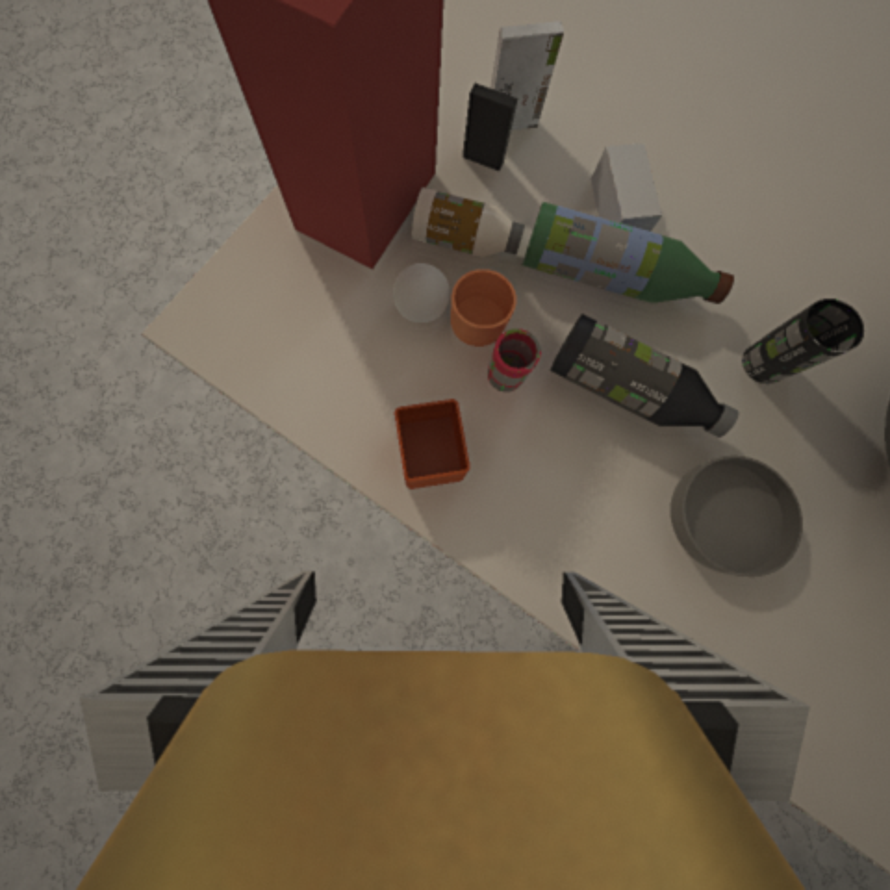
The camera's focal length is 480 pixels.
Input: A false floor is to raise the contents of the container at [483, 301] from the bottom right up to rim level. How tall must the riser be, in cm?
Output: 4.3
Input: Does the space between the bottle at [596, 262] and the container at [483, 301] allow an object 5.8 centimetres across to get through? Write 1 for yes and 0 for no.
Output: 0
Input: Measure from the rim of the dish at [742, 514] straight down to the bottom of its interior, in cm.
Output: 2.0
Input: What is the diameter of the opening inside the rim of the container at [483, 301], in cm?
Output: 5.7
